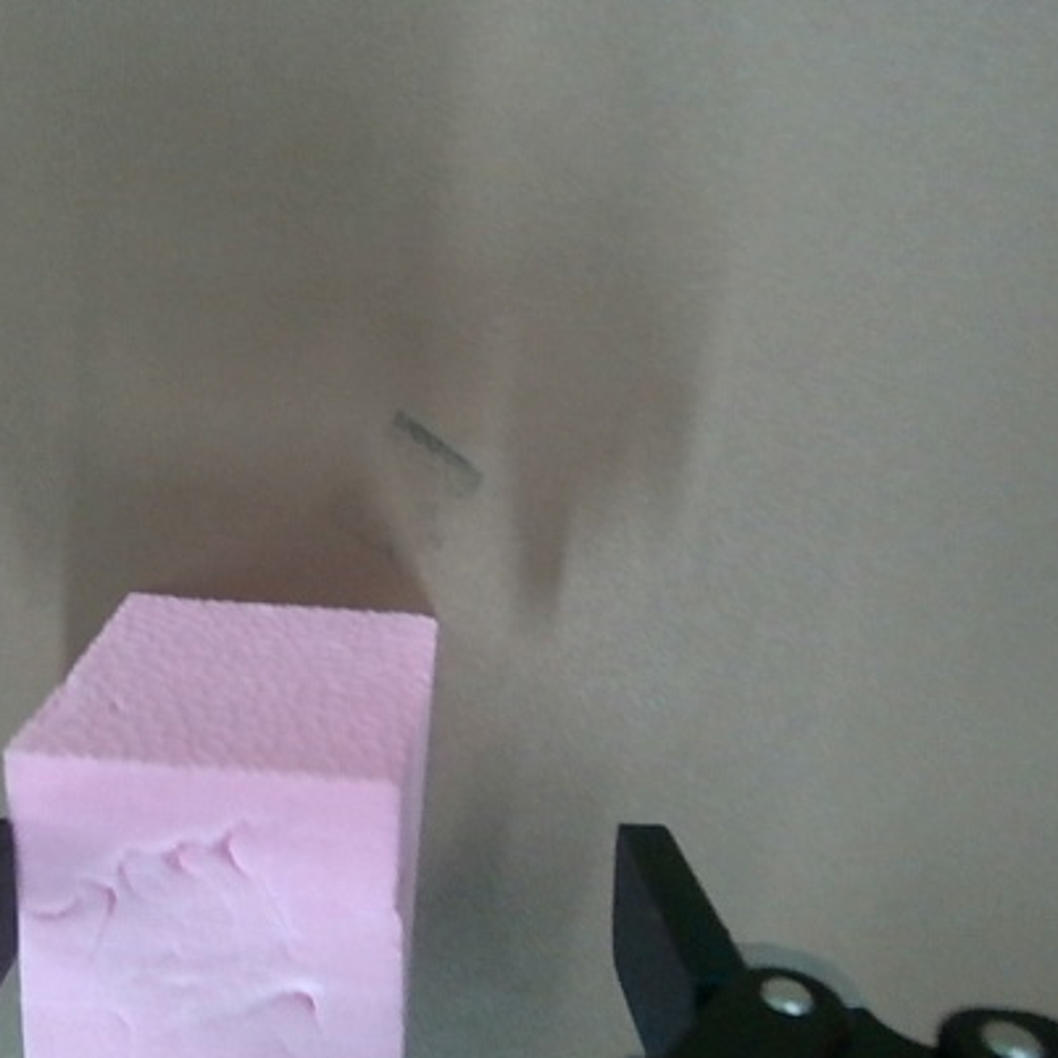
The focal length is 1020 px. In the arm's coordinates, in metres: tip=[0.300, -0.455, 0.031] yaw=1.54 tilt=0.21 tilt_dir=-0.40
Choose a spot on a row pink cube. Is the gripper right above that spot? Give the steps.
Row pink cube: at (230, 882)
Where the gripper would land: (315, 883)
Error right in the image ≈ -0.009 m
Error up in the image ≈ 0.013 m
Image right, in the arm's axes = (cos(yaw), sin(yaw)) = (cos(1.54), sin(1.54)) = (0.031, 1.000)
Image up, in the arm's axes = (-sin(yaw), cos(yaw)) = (-1.000, 0.031)
Move = error right × image right + error up × image up = -0.009 × (0.031, 1.000) + 0.013 × (-1.000, 0.031) = (-0.013, -0.009) m
New position = tip + move = (0.300, -0.455) + (-0.013, -0.009) = (0.287, -0.464) m
Length of the move = √((-0.013)² + (-0.009)²) = 0.016 m
Lined up (within 0.02 m)? 0.016 < 0.02, so yes
